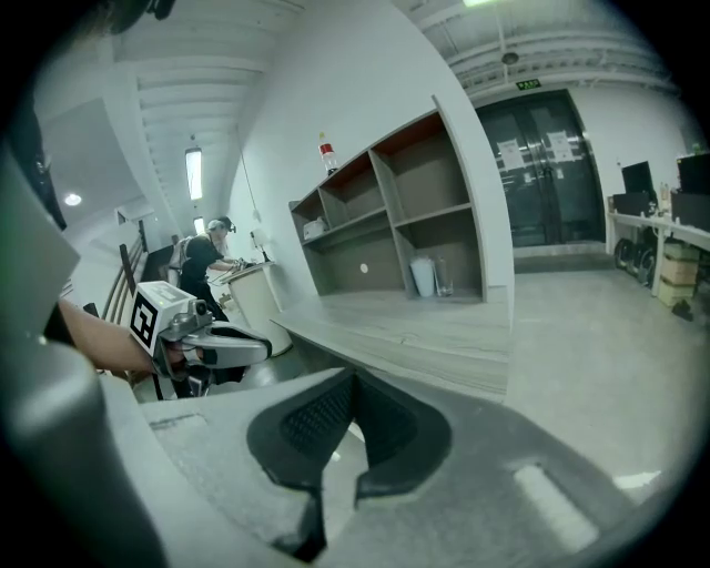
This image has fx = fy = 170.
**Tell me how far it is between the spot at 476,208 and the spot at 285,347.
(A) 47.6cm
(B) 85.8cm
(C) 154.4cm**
C

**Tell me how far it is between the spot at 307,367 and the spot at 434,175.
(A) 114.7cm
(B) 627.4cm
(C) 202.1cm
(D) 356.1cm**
A

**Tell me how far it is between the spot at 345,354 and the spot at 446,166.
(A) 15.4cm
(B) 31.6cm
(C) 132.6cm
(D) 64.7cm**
D

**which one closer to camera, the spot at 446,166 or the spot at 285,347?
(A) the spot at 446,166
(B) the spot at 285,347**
A

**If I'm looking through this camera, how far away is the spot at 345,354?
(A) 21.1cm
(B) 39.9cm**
B

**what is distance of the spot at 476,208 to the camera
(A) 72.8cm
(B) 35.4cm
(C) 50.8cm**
B

